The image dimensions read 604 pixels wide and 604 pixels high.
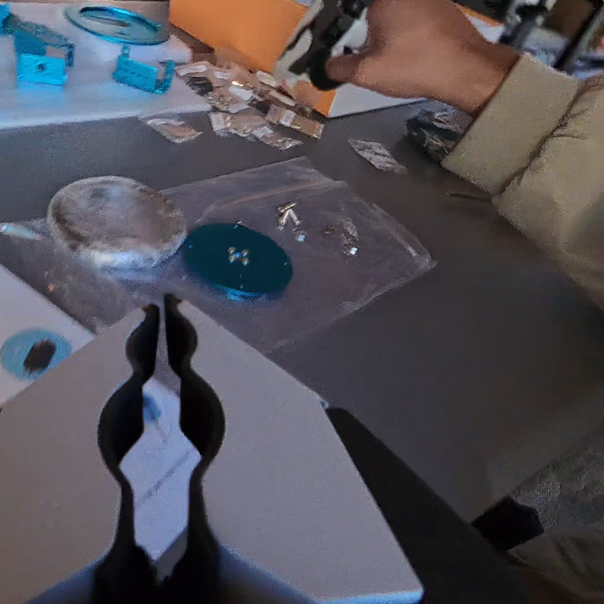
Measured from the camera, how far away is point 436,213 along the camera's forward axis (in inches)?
22.63

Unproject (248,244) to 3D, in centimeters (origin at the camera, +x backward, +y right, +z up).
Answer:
(-41.9, -4.5, 4.1)

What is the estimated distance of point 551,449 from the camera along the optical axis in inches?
14.87

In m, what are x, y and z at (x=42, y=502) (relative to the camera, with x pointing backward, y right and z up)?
(-0.069, -0.036, -0.028)

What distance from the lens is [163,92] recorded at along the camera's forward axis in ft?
1.888

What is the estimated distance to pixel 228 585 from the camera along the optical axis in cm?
6.7

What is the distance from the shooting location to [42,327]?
0.958 feet

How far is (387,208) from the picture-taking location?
21.66 inches

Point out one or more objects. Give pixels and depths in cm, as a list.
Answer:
- grey bench [459, 362]: 41.2 cm

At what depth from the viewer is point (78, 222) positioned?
0.360 metres

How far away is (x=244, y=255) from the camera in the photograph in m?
0.407
